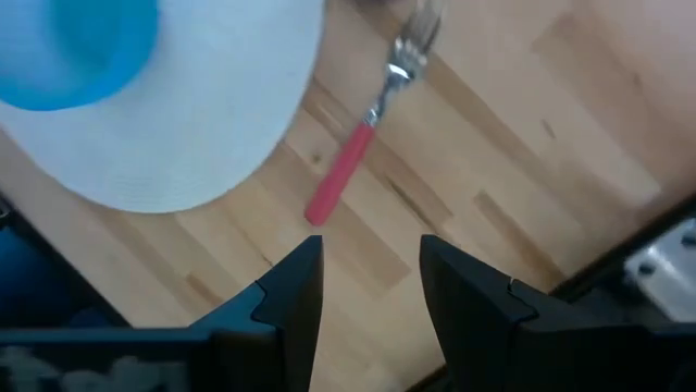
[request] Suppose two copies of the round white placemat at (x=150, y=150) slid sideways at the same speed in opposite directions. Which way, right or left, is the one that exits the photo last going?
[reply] right
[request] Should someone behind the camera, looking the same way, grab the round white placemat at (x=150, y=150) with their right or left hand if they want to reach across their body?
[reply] right
